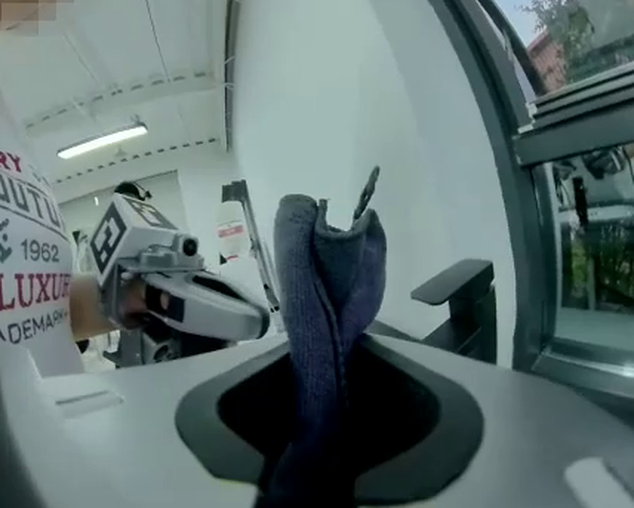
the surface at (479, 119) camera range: 13.5 inches.
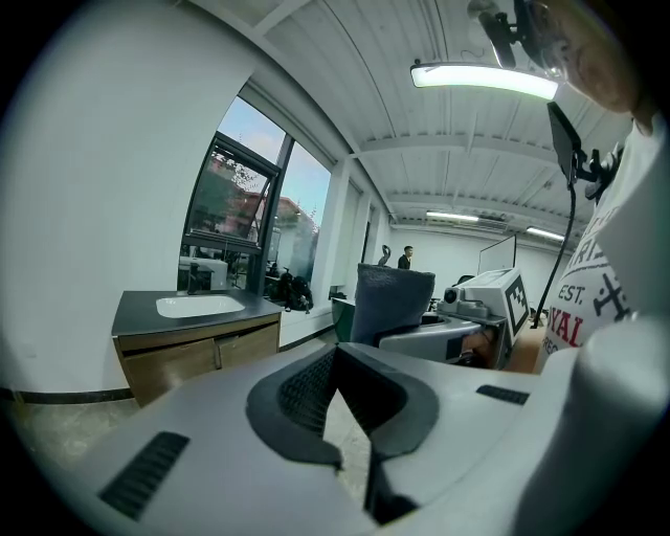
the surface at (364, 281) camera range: 5.3 inches.
